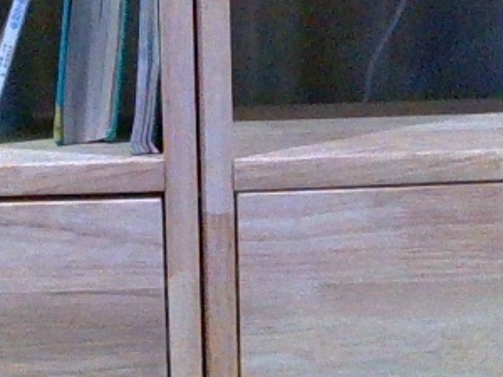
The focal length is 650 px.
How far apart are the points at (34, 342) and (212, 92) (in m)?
0.167
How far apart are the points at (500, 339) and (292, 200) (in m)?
0.156
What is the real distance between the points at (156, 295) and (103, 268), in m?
0.033
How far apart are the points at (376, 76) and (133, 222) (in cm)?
45.8
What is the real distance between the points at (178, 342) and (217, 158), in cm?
10.7
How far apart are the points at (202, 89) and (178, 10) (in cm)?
4.5
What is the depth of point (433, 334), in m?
0.376
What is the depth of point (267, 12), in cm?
81.7
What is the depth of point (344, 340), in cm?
38.2
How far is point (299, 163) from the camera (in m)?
0.370
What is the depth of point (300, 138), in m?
0.429
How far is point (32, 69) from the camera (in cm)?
42.7
